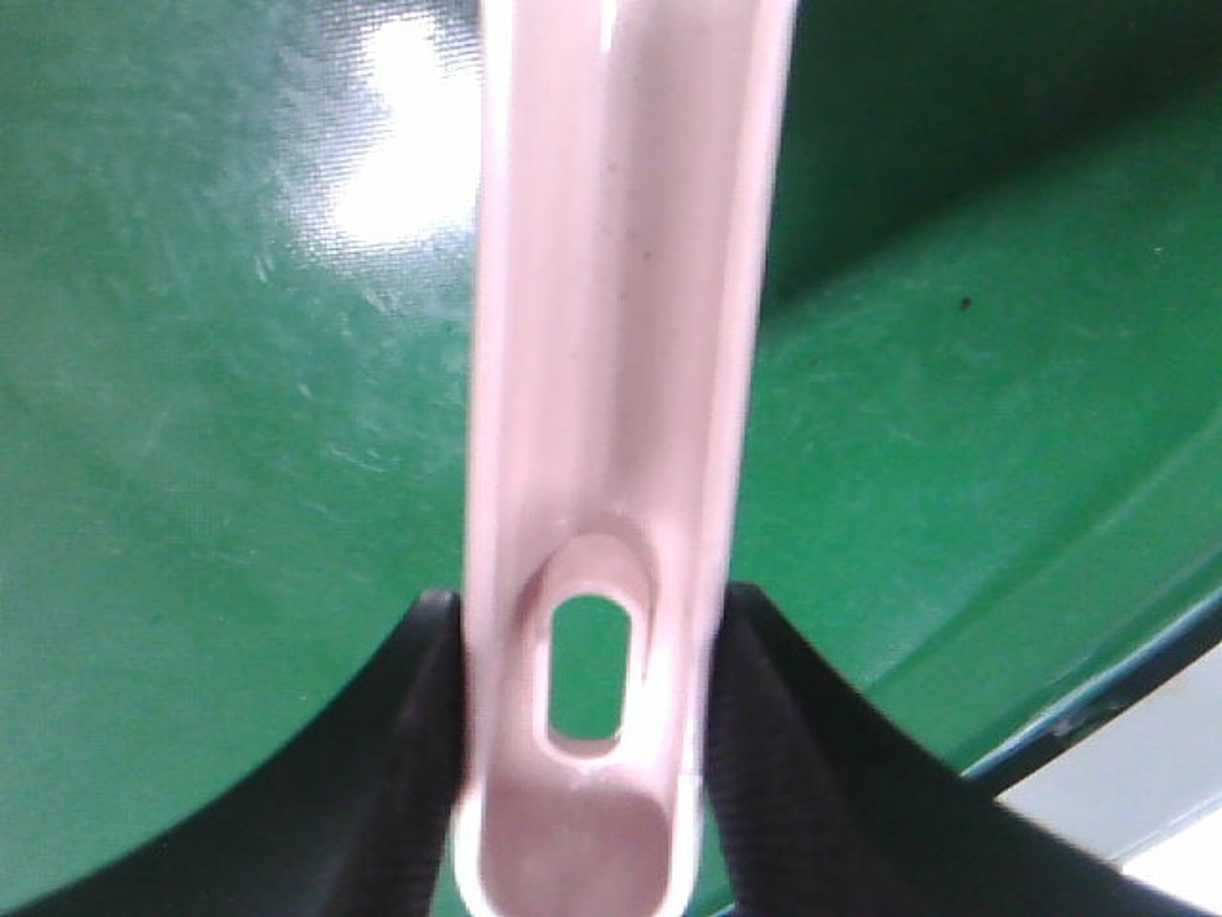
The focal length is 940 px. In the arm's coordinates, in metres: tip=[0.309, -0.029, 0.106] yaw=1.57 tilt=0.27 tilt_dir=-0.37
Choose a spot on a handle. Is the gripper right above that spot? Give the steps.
Handle: pixel (611, 381)
Going straight down, the gripper lands at: (592, 609)
Offset right in the image: about 0.001 m
Offset up in the image: about 0.029 m
Image right, in the arm's axes = (cos(yaw), sin(yaw)) = (cos(1.57), sin(1.57)) = (0.001, 1.000)
Image up, in the arm's axes = (-sin(yaw), cos(yaw)) = (-1.000, 0.001)
Move = offset right * image right + offset up * image up = 0.001 * (0.001, 1.000) + 0.029 * (-1.000, 0.001) = (-0.029, 0.001) m
Goal = tip + move = (0.309, -0.029) + (-0.029, 0.001) = (0.280, -0.028) m
Distance to move = sqrt((-0.029)^2 + 0.001^2) = 0.029 m
Lined up (within 0.02 m)? 0.029 >= 0.02, so no
